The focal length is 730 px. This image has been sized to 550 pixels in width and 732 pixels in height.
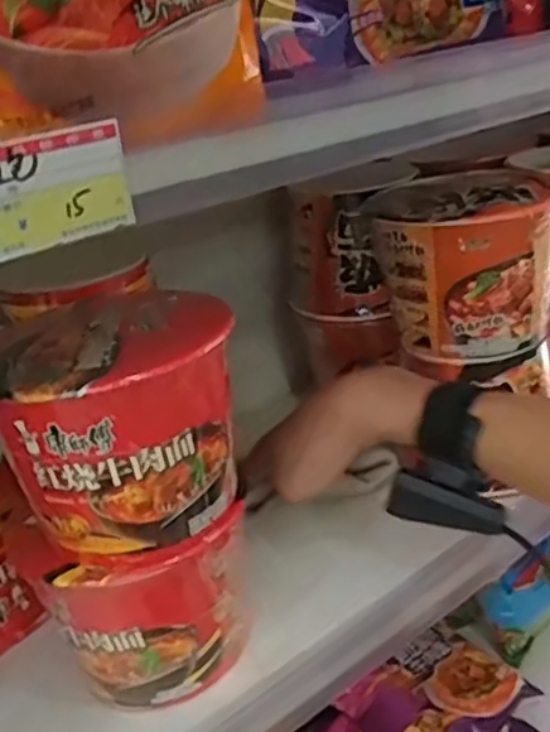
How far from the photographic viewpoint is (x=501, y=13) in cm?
60.6

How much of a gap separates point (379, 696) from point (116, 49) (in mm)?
585

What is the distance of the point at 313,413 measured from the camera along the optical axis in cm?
47.2

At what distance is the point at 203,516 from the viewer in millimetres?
380

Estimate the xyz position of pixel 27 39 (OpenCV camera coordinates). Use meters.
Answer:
(-0.086, -0.113, 0.255)

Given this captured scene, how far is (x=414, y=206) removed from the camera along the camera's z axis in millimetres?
509

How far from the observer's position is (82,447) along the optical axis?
336 millimetres

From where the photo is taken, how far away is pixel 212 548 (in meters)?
0.390

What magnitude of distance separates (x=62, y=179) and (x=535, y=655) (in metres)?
0.703

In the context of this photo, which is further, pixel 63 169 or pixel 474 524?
pixel 474 524

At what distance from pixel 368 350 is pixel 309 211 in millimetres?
130

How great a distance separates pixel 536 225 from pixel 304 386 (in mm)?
321

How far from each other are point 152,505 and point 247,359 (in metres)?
0.381

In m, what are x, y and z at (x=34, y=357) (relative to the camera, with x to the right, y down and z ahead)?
(-0.116, -0.004, 0.362)

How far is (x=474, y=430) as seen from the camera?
0.399 metres

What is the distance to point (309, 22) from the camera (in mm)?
405

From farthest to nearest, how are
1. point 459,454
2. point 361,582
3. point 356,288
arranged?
point 356,288, point 361,582, point 459,454

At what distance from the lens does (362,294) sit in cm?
61.9

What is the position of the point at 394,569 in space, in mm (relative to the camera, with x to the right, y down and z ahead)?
(82, 139, 501)

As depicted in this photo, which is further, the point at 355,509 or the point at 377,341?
the point at 377,341

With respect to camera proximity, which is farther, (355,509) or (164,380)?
(355,509)

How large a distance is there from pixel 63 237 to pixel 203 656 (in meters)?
0.254

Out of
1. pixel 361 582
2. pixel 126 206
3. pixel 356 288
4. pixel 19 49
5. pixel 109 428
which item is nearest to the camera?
pixel 19 49
